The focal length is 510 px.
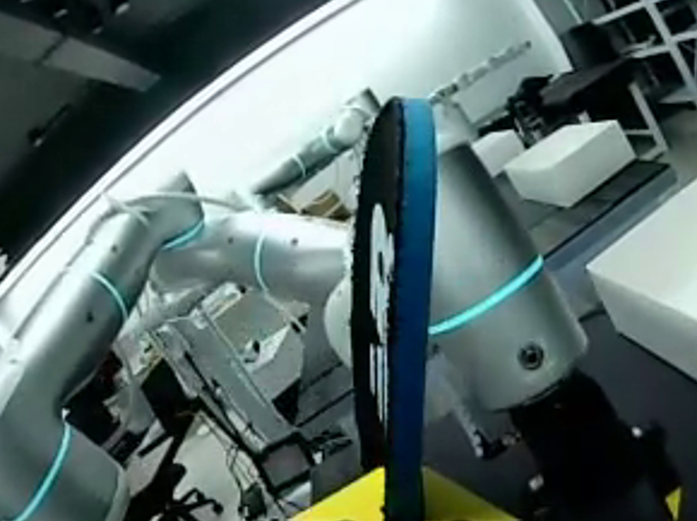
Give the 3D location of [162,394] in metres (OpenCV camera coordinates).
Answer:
(-0.866, 0.601, 2.153)

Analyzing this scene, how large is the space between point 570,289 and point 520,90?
3851mm

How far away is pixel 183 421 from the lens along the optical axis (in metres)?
2.142

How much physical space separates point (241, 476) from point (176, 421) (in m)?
1.028

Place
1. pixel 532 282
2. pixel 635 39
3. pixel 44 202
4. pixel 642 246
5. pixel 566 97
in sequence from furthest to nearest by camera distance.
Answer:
pixel 44 202 > pixel 635 39 > pixel 566 97 > pixel 642 246 > pixel 532 282

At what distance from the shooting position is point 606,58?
3832 mm

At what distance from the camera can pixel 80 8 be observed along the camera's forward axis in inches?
115.54

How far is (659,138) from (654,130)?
0.069 meters

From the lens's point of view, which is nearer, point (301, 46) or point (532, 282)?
point (532, 282)

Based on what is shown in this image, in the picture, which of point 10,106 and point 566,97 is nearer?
point 566,97

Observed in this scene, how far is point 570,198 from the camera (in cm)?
141.8

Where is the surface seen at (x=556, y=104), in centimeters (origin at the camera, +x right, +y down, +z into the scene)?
(141.6, -110.7, 318.4)

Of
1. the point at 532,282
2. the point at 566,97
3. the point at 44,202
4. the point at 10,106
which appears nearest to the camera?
the point at 532,282

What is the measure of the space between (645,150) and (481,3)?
2259 mm

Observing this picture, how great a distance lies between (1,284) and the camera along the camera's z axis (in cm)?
473.1

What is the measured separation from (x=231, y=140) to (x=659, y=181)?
413.0cm

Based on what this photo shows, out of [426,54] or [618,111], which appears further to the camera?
[426,54]

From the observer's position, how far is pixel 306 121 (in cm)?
467.2

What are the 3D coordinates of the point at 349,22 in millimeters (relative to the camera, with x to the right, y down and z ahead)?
(-36, -2311, 4534)

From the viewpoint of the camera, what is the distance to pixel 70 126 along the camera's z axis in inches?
181.18

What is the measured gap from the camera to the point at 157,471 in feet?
5.772

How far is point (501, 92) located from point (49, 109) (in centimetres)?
438.1

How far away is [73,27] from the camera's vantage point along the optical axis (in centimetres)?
274.9
